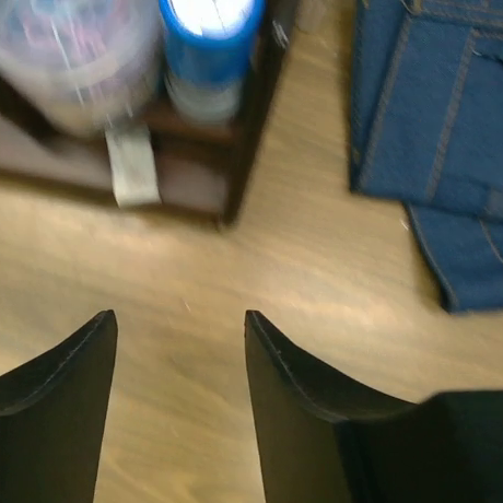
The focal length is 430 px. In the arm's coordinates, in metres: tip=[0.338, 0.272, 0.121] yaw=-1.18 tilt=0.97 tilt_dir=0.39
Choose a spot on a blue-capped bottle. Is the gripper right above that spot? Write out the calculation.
Blue-capped bottle: pixel (209, 33)
Spot straight below the gripper: (187, 316)
Gap right in the image ≈ 0.011 m
Gap up in the image ≈ 0.073 m
Image right, in the arm's axes = (cos(yaw), sin(yaw)) = (cos(-1.18), sin(-1.18)) = (0.381, -0.925)
Image up, in the arm's axes = (-sin(yaw), cos(yaw)) = (0.925, 0.381)
Move = gap right · image right + gap up · image up = 0.011 · (0.381, -0.925) + 0.073 · (0.925, 0.381) = (0.072, 0.018) m
New position = tip + move = (0.338, 0.272) + (0.072, 0.018) = (0.410, 0.290) m
Length of the move = √(0.072² + 0.018²) = 0.074 m
Lined up (within 0.02 m)? 0.074 ≥ 0.02, so no
